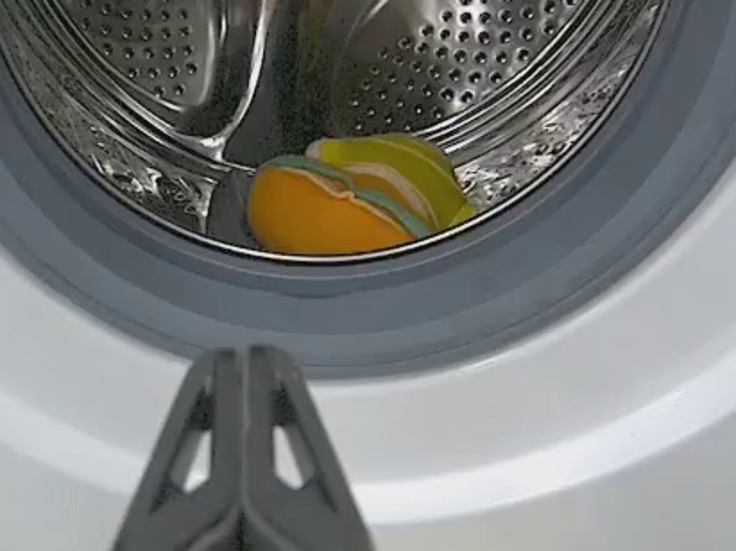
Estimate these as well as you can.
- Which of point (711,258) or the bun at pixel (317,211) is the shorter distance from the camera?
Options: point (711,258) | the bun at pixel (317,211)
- point (711,258)
